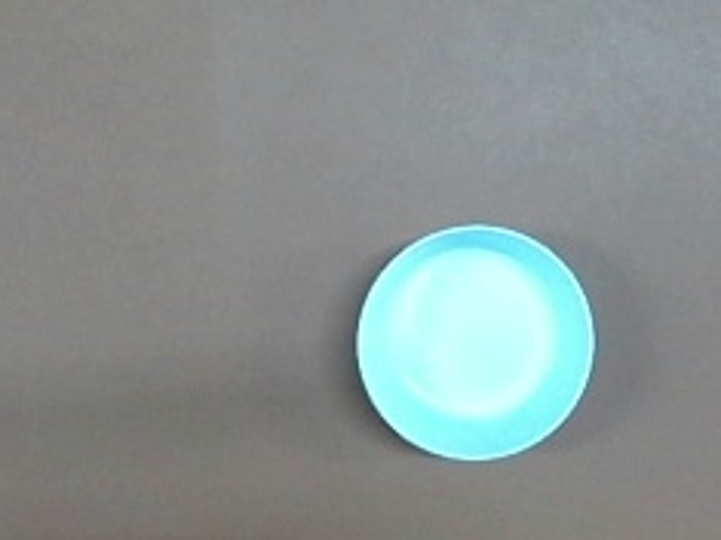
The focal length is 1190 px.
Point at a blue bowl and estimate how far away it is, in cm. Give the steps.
Pixel: (477, 329)
Opposite edges: (357, 342), (593, 342)
Span in pixels = 593 − 357 = 236 px
Actual span ≈ 12.2 cm
Depth = focal length × actual span / span in pixels = 1190 × 12.2 / 236 = 61.5 cm
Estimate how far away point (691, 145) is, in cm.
61.9
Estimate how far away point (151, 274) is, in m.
0.630
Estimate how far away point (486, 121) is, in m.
0.617
